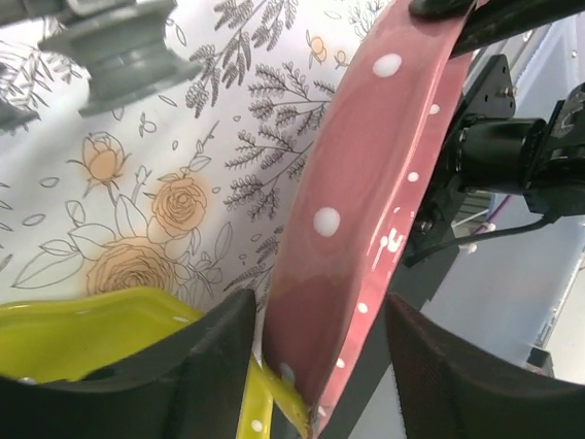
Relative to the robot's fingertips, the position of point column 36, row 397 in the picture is lower.
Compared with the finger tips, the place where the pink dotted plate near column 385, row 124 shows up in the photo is higher.
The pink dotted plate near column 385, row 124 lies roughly 76 mm from the fingertips.
